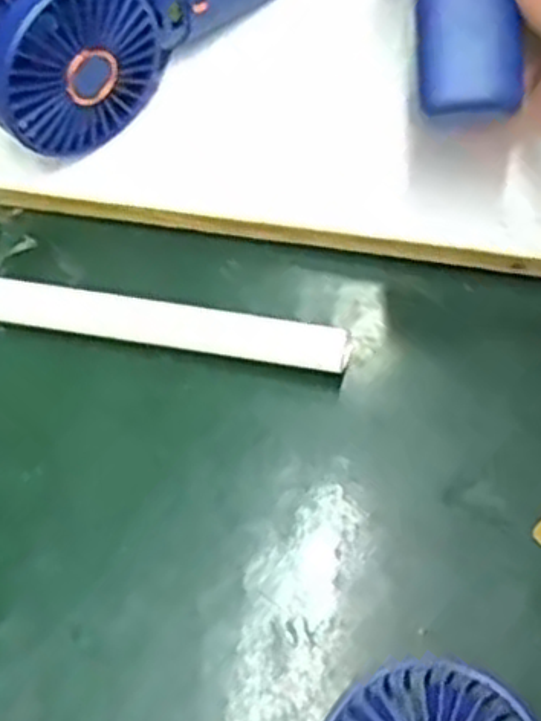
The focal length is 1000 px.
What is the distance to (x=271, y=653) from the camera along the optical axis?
424 millimetres

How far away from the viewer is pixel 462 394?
0.465m

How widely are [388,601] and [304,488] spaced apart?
0.204 feet

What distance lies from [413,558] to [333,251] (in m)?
0.156

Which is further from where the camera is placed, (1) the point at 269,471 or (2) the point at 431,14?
(1) the point at 269,471

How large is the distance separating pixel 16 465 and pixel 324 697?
17.1cm

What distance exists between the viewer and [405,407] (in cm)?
46.0

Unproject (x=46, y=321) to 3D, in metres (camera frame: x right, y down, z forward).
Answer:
(-0.105, -0.018, 0.480)

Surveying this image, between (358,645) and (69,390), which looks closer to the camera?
(358,645)

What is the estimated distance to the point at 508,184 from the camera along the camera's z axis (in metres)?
0.491

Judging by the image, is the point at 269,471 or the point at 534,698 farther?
the point at 269,471

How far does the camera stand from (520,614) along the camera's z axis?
0.426 meters

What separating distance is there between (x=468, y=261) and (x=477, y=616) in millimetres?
168

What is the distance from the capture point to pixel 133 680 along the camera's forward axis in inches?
16.64

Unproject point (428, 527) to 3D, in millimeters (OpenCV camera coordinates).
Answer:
(71, 74, 441)

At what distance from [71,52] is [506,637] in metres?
0.322

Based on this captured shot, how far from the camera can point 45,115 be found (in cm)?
46.8

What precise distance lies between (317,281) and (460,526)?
137mm

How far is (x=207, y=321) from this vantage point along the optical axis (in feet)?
1.553

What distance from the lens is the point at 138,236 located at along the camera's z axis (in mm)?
504

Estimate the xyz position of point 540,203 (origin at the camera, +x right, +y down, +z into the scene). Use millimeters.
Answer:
(132, -77, 481)
